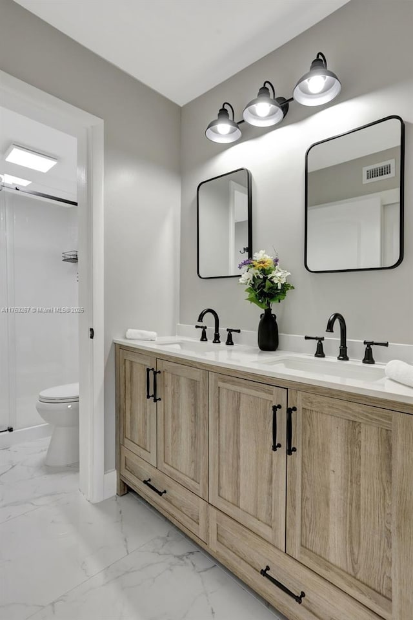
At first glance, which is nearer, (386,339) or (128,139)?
(386,339)

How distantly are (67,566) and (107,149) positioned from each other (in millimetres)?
2195

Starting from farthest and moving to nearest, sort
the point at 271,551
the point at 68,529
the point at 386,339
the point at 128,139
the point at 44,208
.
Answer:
the point at 44,208
the point at 128,139
the point at 68,529
the point at 386,339
the point at 271,551

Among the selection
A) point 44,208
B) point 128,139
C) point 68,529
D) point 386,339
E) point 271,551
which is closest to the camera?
point 271,551

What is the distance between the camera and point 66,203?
3168 mm

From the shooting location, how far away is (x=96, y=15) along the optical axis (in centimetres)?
175

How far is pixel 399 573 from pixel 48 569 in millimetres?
1409

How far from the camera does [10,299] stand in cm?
289

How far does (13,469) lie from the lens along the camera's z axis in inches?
94.0

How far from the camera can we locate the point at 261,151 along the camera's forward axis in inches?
78.4

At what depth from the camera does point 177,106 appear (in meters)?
2.48

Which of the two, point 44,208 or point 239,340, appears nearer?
point 239,340

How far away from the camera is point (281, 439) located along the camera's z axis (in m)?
1.23

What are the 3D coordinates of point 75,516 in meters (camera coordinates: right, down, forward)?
(-0.72, 1.14, 1.87)

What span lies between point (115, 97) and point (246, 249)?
1.25 metres

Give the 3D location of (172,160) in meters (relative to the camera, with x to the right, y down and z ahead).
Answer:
(-0.25, -1.08, 2.47)

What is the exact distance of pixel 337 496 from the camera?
3.54 ft

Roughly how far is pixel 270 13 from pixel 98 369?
2120 mm

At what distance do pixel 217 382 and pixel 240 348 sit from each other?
1.74ft

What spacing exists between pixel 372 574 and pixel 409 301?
990 millimetres

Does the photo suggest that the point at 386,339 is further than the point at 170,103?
No

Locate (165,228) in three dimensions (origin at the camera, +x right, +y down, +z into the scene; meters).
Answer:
(-0.29, -0.58, 2.44)

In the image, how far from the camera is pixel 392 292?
4.89 feet
